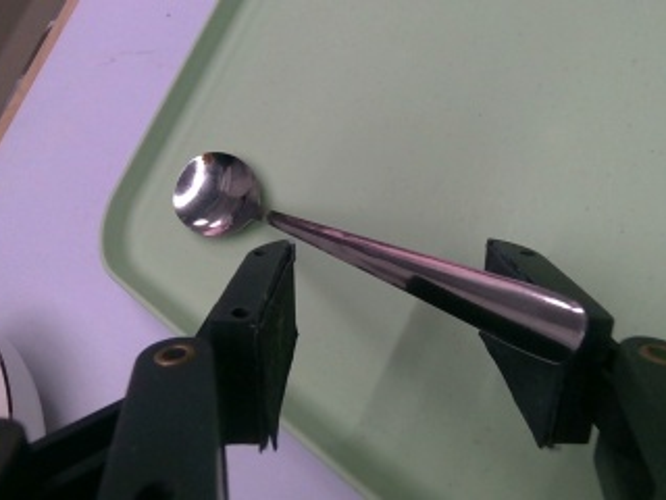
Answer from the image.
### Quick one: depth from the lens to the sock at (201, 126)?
The camera can't see the sock from here.

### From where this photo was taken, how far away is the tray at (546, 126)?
The camera is separated from the tray at (546, 126) by 5.3 inches.

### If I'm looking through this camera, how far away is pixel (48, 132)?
From the viewpoint of this photo, pixel (48, 132) is 12.2 inches away.

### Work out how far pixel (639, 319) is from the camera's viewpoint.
The depth of pixel (639, 319) is 4.2 inches.

